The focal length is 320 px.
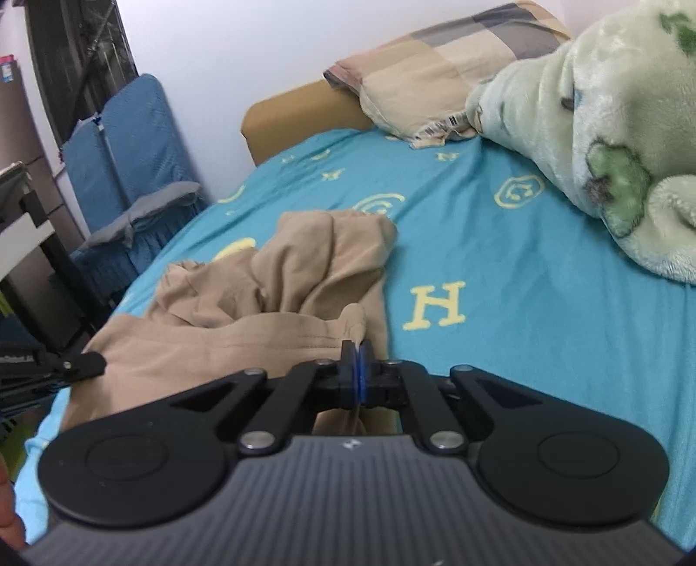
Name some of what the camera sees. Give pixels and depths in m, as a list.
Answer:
- green fleece blanket (609, 131): 0.167 m
- plaid pillow (435, 74): 0.595 m

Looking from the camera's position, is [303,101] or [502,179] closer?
[502,179]

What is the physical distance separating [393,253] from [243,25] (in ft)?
3.36

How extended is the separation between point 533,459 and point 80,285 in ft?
3.11

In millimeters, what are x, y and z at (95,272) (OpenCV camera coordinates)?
(-921, 7, 885)

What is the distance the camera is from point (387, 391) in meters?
0.10

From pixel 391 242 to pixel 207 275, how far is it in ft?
0.54

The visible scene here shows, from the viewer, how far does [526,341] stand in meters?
0.18

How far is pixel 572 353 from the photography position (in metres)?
0.16

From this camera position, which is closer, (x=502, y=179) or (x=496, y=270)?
(x=496, y=270)

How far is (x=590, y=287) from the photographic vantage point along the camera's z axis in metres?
0.20

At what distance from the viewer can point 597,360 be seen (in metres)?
0.15

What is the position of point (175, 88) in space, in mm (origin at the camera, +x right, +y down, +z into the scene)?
(-671, -686, 946)

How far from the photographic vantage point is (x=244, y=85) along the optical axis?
924mm

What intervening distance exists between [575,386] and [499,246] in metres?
0.16

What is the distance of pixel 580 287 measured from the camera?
20.5cm

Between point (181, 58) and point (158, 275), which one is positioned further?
point (181, 58)

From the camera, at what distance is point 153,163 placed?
3.472 ft
